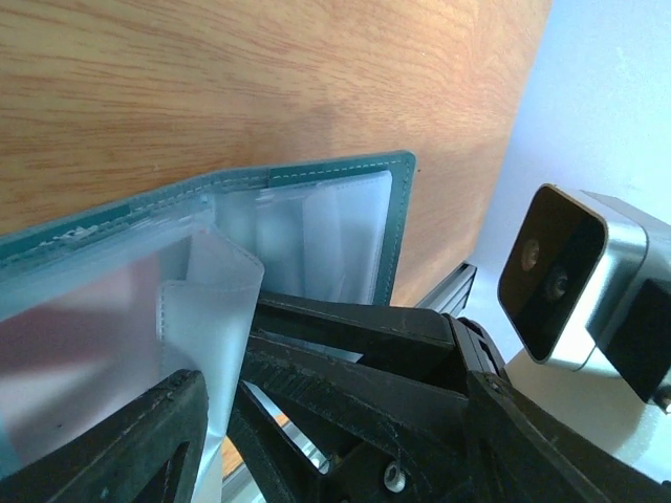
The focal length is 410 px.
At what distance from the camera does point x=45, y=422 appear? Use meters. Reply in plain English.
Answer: Point x=45, y=422 is at a depth of 0.094 meters.
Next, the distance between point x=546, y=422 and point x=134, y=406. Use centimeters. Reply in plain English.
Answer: The estimated distance from point x=134, y=406 to point x=546, y=422 is 7.1 centimeters.
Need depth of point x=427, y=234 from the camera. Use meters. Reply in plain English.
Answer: Seen from the camera, point x=427, y=234 lies at a depth of 0.331 meters.
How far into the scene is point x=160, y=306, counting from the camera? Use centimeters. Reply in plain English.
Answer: Point x=160, y=306 appears at a camera distance of 10.5 centimeters.
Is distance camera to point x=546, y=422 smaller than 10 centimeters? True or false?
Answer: True
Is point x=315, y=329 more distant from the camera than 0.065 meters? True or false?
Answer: True
